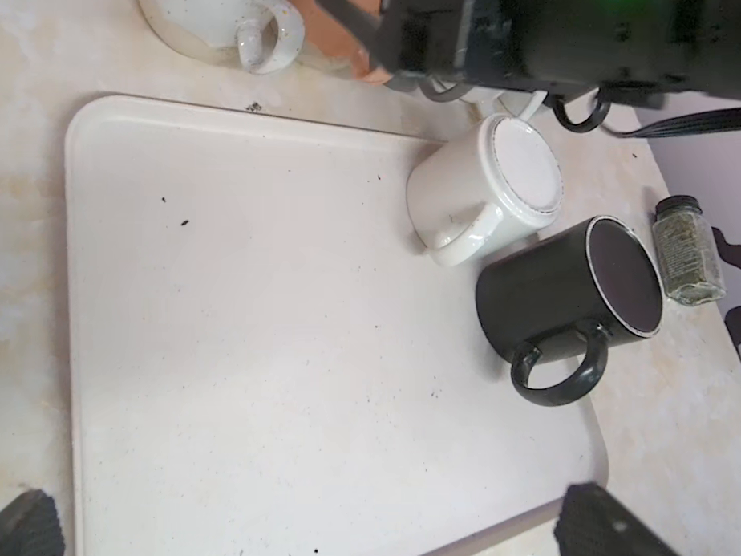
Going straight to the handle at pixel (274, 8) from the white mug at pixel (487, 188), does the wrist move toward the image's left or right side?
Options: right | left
left
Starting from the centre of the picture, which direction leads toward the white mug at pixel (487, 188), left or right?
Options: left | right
right
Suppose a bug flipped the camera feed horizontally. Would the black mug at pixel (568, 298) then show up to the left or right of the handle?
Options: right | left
left
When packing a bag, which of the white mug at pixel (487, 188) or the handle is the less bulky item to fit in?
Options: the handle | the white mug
the handle
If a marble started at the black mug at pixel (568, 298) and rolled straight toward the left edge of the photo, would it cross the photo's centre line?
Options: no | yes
yes
